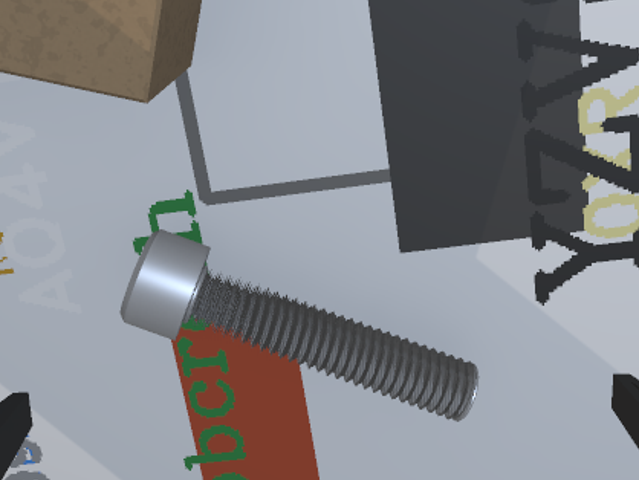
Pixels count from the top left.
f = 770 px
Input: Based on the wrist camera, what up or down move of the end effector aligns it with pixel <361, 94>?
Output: 1.8 inches up
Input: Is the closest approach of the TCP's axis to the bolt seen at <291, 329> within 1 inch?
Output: yes
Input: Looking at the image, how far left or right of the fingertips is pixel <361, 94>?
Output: 0.4 inches to the right
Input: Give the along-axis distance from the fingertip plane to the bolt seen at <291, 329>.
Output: 2.1 inches
